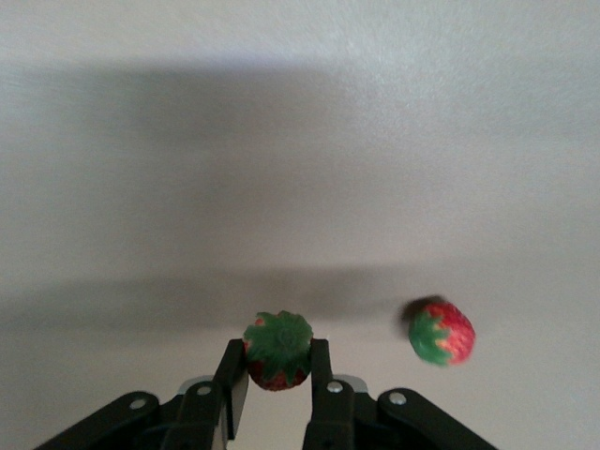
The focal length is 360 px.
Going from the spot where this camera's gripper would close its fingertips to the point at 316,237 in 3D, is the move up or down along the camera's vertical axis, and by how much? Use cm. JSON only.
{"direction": "up", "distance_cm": 5.4}

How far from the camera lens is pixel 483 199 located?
0.177 meters

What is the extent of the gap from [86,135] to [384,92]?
0.436 feet

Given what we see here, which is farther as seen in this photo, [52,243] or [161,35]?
[52,243]

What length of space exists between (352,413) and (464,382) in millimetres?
152

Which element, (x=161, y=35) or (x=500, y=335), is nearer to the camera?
(x=161, y=35)

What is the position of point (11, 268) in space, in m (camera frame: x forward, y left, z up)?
(0.183, 0.148, -0.021)

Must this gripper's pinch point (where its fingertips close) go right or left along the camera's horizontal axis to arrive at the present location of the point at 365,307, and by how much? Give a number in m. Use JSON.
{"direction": "right", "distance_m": 0.045}

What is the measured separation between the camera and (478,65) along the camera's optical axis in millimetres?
154

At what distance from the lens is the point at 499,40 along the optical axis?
15.1 cm

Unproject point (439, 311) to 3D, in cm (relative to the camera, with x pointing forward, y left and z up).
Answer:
(18.2, -6.9, -4.3)

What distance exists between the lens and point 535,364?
0.218m

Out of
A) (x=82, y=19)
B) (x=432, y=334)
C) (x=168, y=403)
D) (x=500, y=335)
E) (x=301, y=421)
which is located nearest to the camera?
(x=168, y=403)

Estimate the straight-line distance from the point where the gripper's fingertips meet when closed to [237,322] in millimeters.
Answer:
44

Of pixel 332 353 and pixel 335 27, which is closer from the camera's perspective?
pixel 335 27

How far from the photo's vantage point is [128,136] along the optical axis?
0.161 m

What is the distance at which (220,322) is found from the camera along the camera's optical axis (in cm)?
19.9

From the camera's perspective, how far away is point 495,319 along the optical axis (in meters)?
0.204

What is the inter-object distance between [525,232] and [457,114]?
0.073m

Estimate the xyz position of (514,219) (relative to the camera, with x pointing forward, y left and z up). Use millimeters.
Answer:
(182, -107, 3)

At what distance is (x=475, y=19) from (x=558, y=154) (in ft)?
0.244

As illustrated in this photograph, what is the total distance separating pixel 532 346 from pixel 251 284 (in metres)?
0.169

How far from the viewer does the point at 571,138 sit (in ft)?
0.548

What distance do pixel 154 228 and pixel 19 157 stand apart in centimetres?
6.6

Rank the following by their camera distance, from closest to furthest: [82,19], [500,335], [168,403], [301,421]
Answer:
[168,403], [82,19], [500,335], [301,421]

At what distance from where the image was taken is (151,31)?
0.146 meters

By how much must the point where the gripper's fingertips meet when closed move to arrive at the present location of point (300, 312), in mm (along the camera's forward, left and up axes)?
(34, -10, 13)
